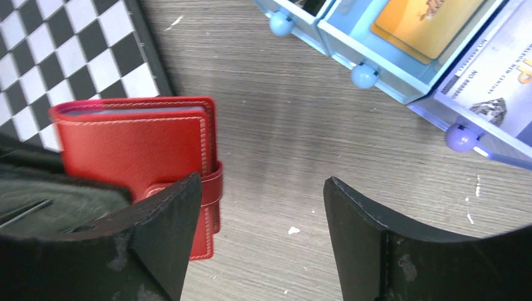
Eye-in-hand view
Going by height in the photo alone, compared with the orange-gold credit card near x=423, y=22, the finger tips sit lower.
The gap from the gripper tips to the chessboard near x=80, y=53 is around 10.9 inches.
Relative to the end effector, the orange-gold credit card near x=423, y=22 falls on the right.
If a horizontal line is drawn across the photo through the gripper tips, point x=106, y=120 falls above it.
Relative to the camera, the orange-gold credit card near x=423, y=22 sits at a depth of 7.9 inches.
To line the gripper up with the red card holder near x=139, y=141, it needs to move 2.4 inches left.
